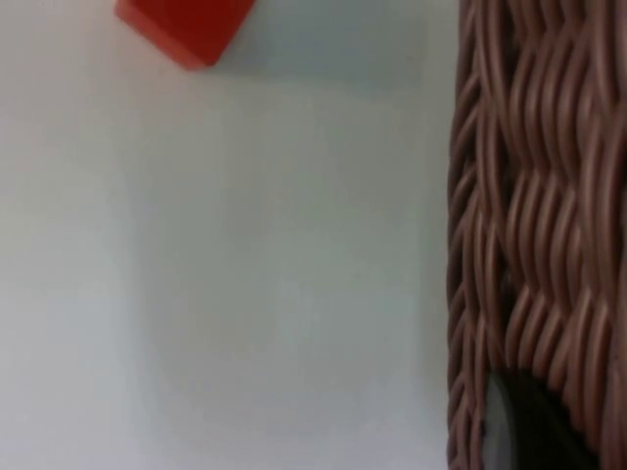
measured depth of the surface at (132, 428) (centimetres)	21.8
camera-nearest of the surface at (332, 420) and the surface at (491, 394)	surface at (491, 394)
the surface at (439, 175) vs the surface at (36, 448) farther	surface at (439, 175)
